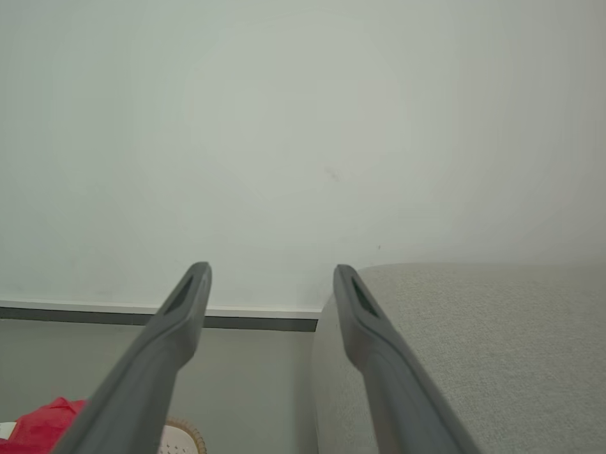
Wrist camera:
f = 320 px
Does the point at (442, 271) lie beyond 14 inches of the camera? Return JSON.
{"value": true}

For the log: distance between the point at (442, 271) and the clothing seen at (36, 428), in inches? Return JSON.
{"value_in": 24.6}

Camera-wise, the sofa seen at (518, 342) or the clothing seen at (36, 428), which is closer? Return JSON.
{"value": "sofa"}

